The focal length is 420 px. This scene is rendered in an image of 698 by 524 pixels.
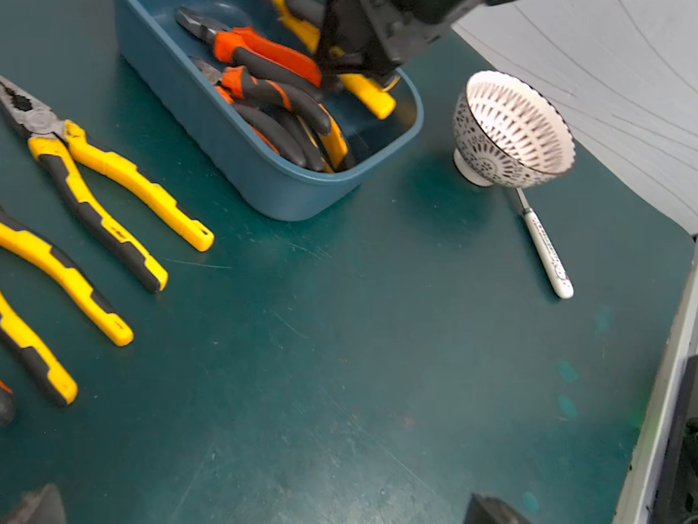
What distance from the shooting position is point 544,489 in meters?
0.31

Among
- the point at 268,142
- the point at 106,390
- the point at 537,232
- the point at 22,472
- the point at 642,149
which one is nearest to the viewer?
the point at 22,472

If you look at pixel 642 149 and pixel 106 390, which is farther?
pixel 642 149

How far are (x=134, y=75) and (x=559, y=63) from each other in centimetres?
51.1

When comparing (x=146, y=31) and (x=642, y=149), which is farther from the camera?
(x=642, y=149)

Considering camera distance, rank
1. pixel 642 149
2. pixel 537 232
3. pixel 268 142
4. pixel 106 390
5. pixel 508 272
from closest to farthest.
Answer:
pixel 106 390
pixel 268 142
pixel 508 272
pixel 537 232
pixel 642 149

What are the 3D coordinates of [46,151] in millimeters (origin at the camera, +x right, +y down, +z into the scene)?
(-189, -65, 235)

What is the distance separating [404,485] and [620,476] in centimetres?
18.3

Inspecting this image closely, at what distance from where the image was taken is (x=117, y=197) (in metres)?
0.26

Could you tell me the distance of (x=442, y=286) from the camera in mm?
360

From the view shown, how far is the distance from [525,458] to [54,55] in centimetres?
43.7

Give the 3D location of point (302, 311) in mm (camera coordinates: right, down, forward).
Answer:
(-34, 32, 287)

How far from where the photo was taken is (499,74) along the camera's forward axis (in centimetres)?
43.9

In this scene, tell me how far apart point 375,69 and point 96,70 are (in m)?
0.21

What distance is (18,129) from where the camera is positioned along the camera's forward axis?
0.24m

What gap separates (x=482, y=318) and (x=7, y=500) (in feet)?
1.08

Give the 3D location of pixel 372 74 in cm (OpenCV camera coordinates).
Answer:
(1.2, -12.2, 31.1)

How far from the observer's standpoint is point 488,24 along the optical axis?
60.7 centimetres

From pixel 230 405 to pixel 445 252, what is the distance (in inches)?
8.75

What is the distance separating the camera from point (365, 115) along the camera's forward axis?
1.235ft

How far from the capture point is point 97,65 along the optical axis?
304 millimetres

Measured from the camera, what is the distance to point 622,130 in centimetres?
59.5

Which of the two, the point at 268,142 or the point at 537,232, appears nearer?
the point at 268,142
